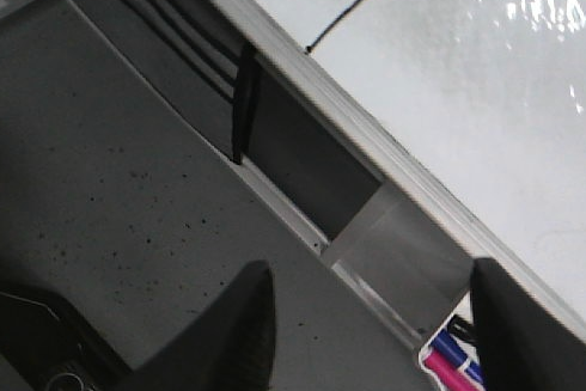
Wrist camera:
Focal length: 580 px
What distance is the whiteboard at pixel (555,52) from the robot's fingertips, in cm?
21.9 cm
